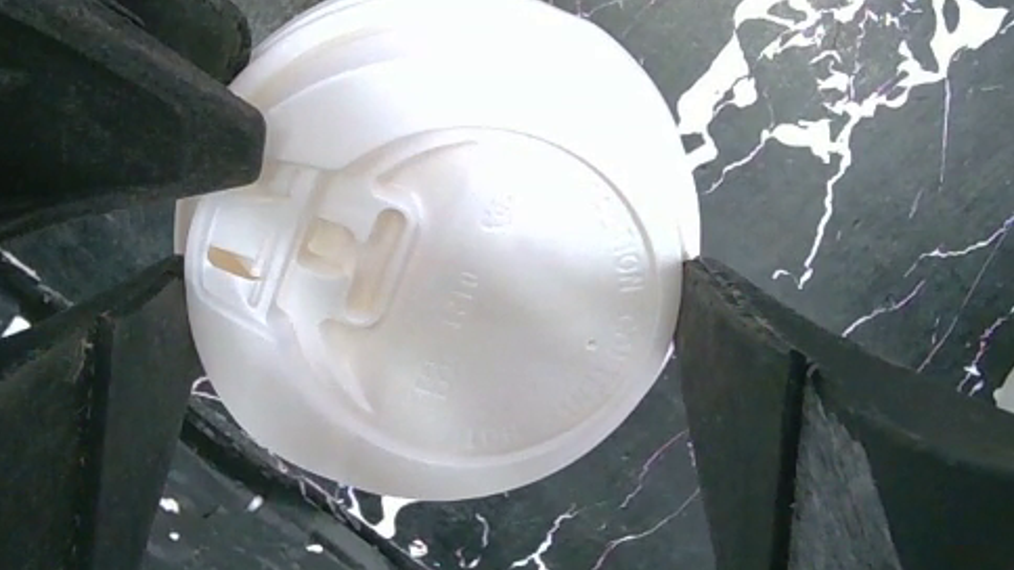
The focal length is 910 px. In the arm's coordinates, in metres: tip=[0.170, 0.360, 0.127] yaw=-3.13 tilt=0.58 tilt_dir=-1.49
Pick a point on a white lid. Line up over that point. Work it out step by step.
White lid: pixel (436, 269)
Spot straight below the gripper: (431, 276)
Error right in the picture ≈ 0.001 m
Error up in the picture ≈ 0.004 m
Picture right, in the arm's axes = (cos(yaw), sin(yaw)) = (cos(-3.13), sin(-3.13)) = (-1.000, -0.012)
Picture up, in the arm's axes = (-sin(yaw), cos(yaw)) = (0.012, -1.000)
Move = error right × picture right + error up × picture up = 0.001 × (-1.000, -0.012) + 0.004 × (0.012, -1.000) = (-0.001, -0.004) m
New position = tip + move = (0.170, 0.360) + (-0.001, -0.004) = (0.169, 0.356) m
Distance to move = √((-0.001)² + (-0.004)²) = 0.004 m
Already lined up (within 0.02 m)? 0.004 < 0.02, so yes
